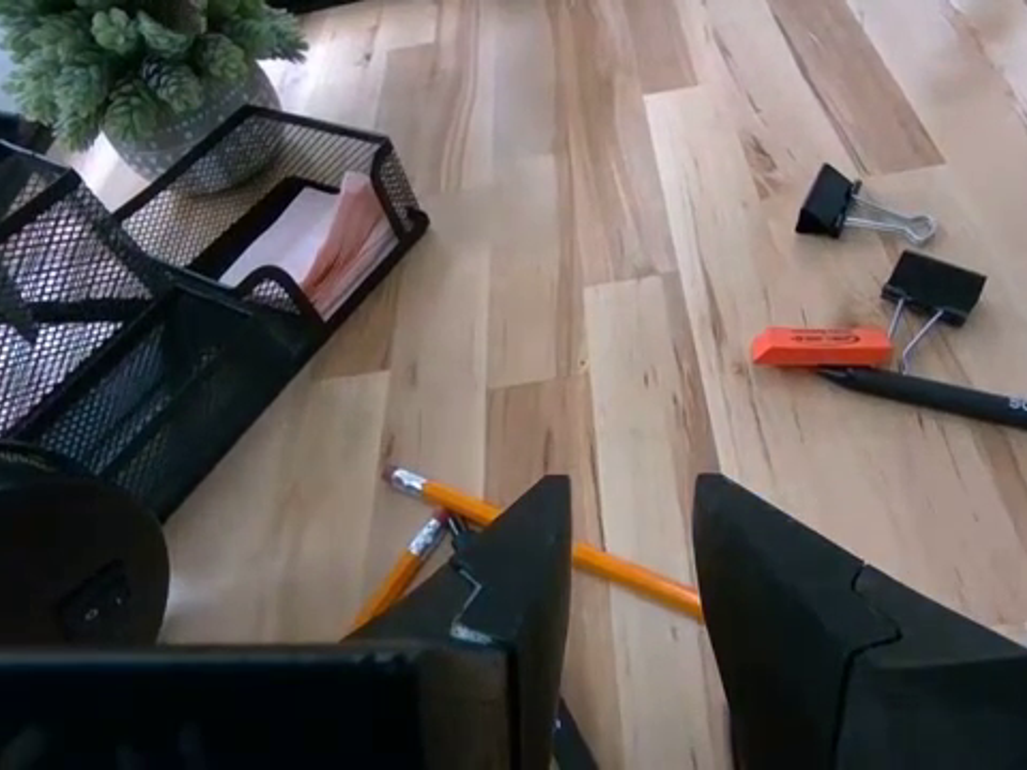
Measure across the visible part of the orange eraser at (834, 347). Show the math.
Real size: about 4.9 cm
Opposite edges: (754, 347), (891, 347)
Size in the image = 891 - 754 = 137 px
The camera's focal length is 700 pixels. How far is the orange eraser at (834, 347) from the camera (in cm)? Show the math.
Distance = focal length * real size / size in the image = 700 * 4.9 / 137 = 25.0 cm
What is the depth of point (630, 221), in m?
0.334
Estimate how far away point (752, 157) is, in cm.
34.7
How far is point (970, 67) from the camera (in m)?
0.360
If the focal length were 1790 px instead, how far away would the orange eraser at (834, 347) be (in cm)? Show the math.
Distance = focal length * real size / size in the image = 1790 * 4.9 / 137 = 64.0 cm
